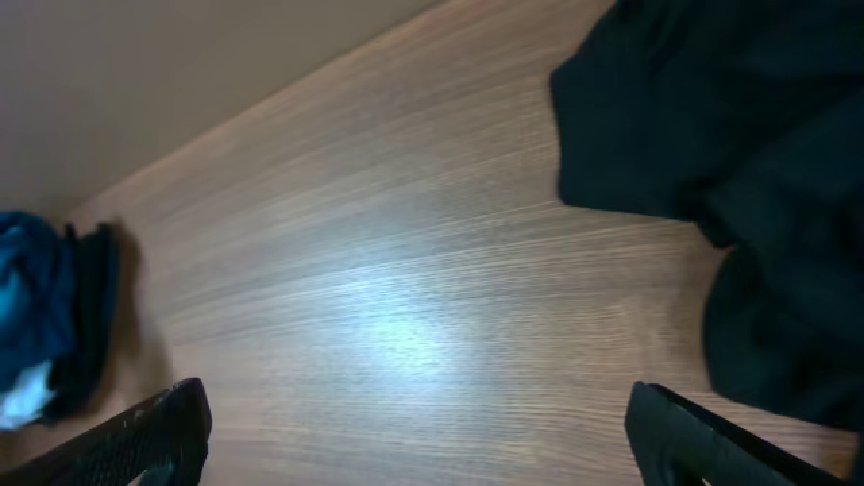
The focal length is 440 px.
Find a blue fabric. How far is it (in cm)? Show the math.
Pixel: (37, 269)
Edge pixels: (37, 218), (37, 363)
Apparent size = 363 - 218 = 145 px
Real size ≈ 19.9 cm
Distance = focal length · real size / apparent size = 440 · 19.9 / 145 = 60.4 cm
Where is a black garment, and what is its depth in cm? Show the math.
Pixel: (76, 370)
Edge pixels: (67, 416), (107, 224)
Apparent size = √((107 - 67)² + (416 - 224)²) = 196 px
Real size ≈ 28.7 cm
Distance = focal length · real size / apparent size = 440 · 28.7 / 196 = 64.4 cm
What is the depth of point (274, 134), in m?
0.502
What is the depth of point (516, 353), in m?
0.303
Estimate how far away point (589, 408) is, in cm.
27.1
